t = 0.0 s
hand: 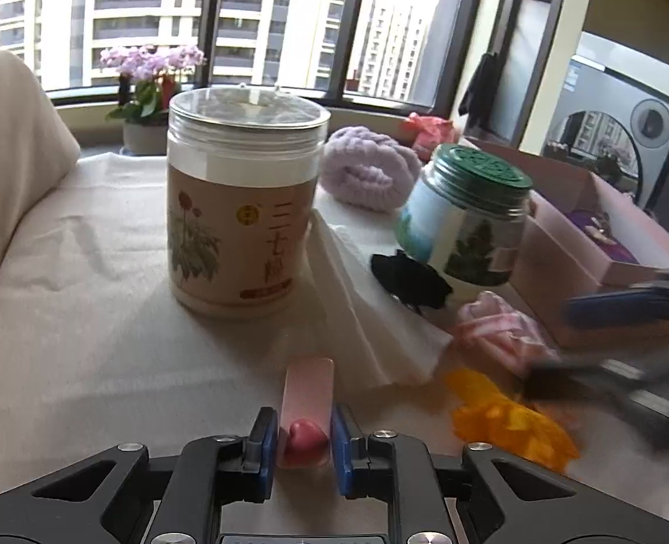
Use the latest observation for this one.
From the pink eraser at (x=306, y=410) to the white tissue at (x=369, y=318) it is 8.0cm.
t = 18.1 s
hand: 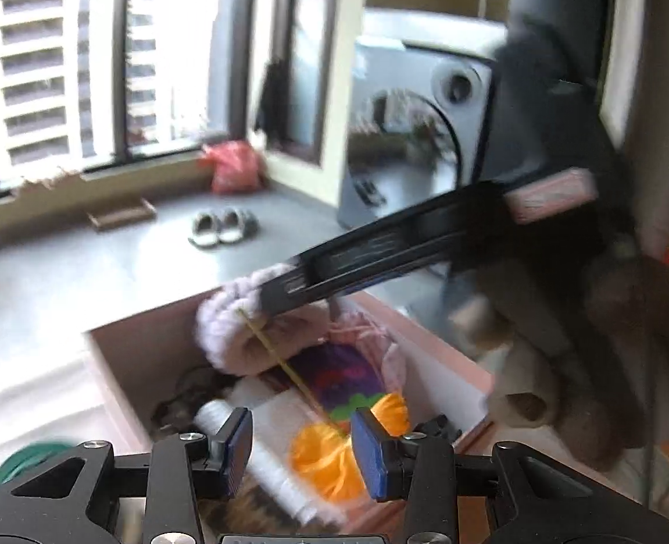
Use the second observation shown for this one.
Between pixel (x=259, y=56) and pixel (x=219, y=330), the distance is 221.5cm.
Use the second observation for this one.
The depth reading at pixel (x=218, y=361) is 25.4cm.
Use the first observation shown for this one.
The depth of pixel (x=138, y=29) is 173.1cm.
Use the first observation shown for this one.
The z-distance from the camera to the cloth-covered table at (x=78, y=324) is 19.9cm.
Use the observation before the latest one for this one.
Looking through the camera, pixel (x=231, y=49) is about 196.6cm away.
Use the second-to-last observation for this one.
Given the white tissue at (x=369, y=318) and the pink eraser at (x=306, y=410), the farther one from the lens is the white tissue.
